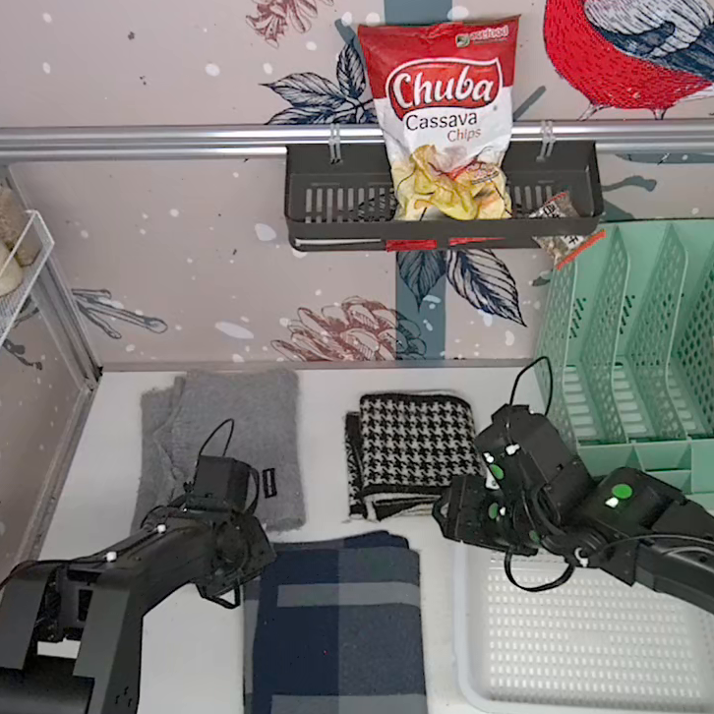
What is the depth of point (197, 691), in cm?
87.7
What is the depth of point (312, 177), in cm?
96.0
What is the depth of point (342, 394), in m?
1.193
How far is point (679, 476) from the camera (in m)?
1.014
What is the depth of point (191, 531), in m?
0.674
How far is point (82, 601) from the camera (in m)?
0.528
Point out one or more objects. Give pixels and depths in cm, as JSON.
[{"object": "navy plaid folded scarf", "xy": [338, 694], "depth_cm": 85.7}, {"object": "Chuba cassava chips bag", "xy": [450, 151], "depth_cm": 86.6}, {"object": "glass jar on shelf", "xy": [3, 214], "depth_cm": 86.5}]
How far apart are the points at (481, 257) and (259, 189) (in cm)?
36.4
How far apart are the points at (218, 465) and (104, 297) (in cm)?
54.2
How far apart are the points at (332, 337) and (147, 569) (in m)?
0.736
